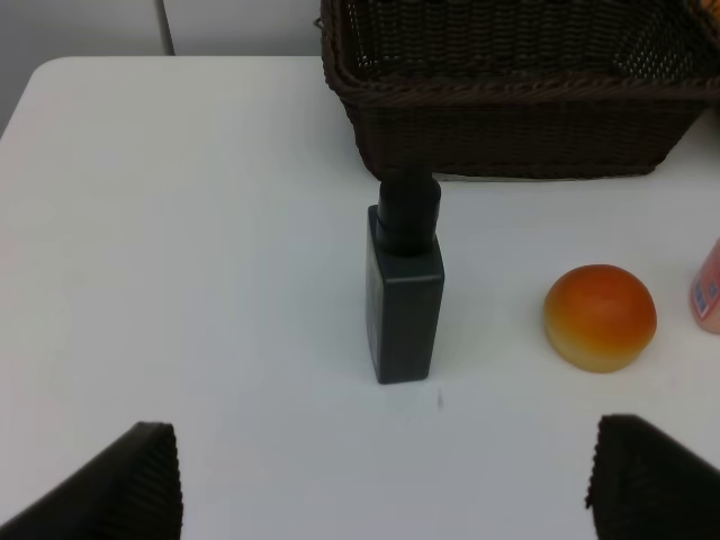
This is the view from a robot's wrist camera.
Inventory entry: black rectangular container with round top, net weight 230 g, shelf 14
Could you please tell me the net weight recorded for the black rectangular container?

230 g

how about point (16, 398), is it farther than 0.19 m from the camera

yep

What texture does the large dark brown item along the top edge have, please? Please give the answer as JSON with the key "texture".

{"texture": "woven"}

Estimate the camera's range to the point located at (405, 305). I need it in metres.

0.358 m

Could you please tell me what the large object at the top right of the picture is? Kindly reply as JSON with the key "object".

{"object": "basket"}

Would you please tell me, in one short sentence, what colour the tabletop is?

The tabletop is white.

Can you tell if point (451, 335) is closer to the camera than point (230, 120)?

yep

